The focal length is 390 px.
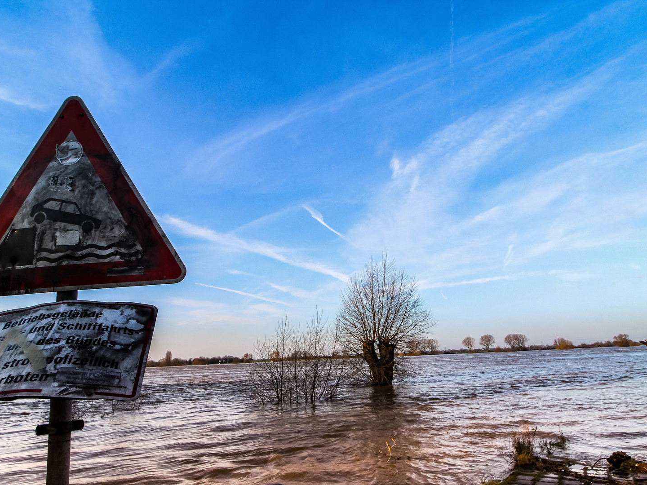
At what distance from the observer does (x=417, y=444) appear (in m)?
8.39

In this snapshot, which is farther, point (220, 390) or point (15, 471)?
point (220, 390)

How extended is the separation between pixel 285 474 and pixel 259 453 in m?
1.92

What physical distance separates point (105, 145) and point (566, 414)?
44.7ft

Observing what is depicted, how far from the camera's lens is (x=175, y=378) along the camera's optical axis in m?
51.7

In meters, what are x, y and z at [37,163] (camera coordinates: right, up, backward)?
(-1.38, 0.38, -1.92)

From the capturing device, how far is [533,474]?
5243 millimetres

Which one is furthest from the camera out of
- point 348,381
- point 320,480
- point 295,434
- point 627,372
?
point 627,372

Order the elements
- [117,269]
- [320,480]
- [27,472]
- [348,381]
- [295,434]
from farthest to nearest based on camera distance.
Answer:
[348,381]
[295,434]
[27,472]
[320,480]
[117,269]

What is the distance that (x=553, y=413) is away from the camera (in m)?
11.7

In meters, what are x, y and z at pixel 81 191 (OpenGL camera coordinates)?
(-1.14, 0.24, -1.88)

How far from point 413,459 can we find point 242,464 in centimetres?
325

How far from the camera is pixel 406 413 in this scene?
12.9 metres

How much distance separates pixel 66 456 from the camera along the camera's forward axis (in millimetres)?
1621

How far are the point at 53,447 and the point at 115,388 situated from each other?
447 millimetres

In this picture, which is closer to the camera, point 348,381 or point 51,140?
point 51,140

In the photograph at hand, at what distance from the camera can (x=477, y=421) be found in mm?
10901

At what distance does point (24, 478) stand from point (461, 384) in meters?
22.8

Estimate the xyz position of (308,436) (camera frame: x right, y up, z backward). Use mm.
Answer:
(-360, -4933, -9969)

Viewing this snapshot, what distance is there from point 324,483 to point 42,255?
5885 mm

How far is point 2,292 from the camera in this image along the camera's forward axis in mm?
1713

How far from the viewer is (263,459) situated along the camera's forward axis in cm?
793

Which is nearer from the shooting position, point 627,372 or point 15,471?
point 15,471
